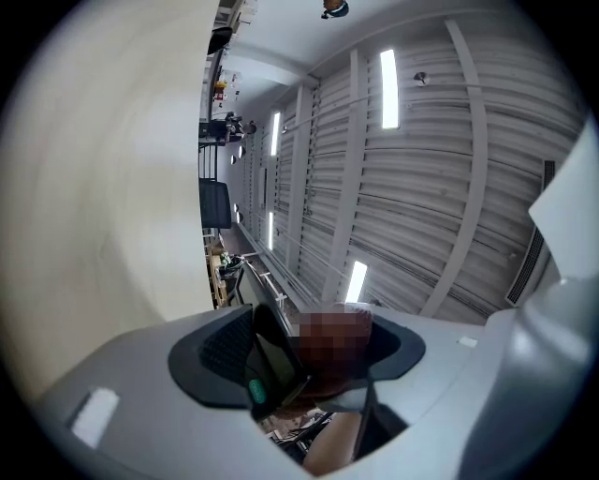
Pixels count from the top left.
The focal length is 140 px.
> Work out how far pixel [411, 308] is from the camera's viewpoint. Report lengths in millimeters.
1668
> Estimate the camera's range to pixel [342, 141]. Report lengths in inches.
93.2
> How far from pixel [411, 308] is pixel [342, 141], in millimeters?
3151
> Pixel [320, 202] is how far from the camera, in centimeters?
318.0
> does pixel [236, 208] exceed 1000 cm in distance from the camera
No.
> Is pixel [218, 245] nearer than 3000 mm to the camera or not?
Yes.
